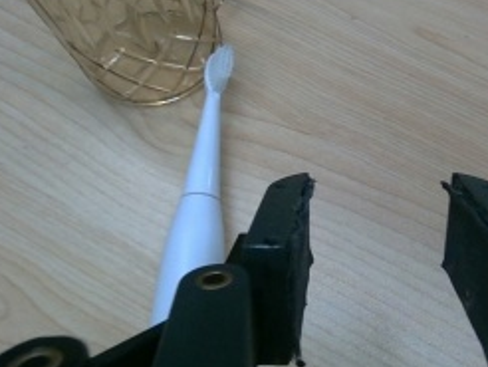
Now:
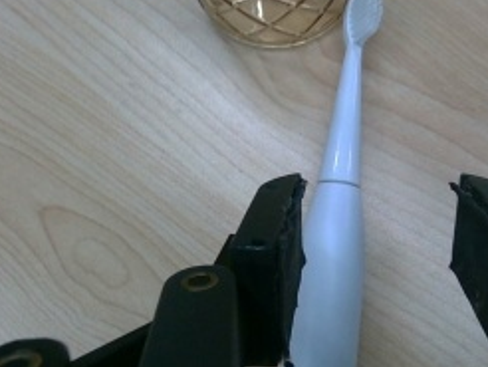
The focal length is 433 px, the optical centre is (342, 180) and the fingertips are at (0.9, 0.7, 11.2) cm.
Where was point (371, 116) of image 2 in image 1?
[236, 147]
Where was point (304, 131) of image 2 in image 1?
[178, 166]
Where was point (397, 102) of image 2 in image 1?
[258, 134]
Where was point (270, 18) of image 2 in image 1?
[141, 77]
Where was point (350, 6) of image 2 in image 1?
[208, 63]
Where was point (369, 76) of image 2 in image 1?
[233, 117]
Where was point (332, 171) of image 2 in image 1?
[193, 187]
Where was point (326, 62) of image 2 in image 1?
[197, 111]
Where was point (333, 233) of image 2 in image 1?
[192, 237]
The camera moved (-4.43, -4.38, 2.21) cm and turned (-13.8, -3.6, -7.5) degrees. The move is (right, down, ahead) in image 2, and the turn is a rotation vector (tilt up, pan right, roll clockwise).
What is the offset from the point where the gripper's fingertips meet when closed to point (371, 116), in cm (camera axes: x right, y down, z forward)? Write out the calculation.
Same point in image 1: (236, 147)
Lens distortion: small
With the camera's turn undone = (236, 147) rotated by (13.8, 3.6, 7.5) degrees = (272, 27)
Parallax in x = 272 − 371 = -99 px
Pixels from centre = 272 − 342 = -70 px
Depth = (focal length × move right − pixels from centre × move ahead) ÷ parallax = (433 × (-4.43) − (-70) × 2.21) ÷ (-99) = (-1918.19 − (-154.7)) ÷ (-99) = -1763.49 ÷ (-99) = 17.8 cm
Right of the camera = (x − centre x) × depth ÷ focal length = (371 − 342) × 17.8 ÷ 433 = 1.2 cm
Down from the camera = (y − centre y) × depth ÷ focal length = (116 − 180) × 17.8 ÷ 433 = -2.6 cm
Offset = (right, down, depth) − fingertips = (1.2, -2.6, 17.8) − (0.9, 0.7, 11.2) = (0.3, -3.3, 6.6) cm
Between the fingers? no
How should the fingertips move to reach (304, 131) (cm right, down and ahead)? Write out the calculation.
Same point in image 1: (178, 166)
Lens distortion: small
With the camera's turn undone = (178, 166) rotated by (13.8, 3.6, 7.5) degrees = (212, 40)
Parallax in x = 212 − 304 = -92 px
Pixels from centre = 212 − 342 = -130 px
Depth = (focal length × move right − pixels from centre × move ahead) ÷ parallax = (433 × (-4.43) − (-130) × 2.21) ÷ (-92) = (-1918.19 − (-287.3)) ÷ (-92) = -1630.89 ÷ (-92) = 17.7 cm
Right of the camera = (x − centre x) × depth ÷ focal length = (304 − 342) × 17.7 ÷ 433 = -1.6 cm
Down from the camera = (y − centre y) × depth ÷ focal length = (131 − 180) × 17.7 ÷ 433 = -2.0 cm
Offset = (right, down, depth) − fingertips = (-1.6, -2.0, 17.7) − (0.9, 0.7, 11.2) = (-2.5, -2.7, 6.5) cm
Between the fingers? no
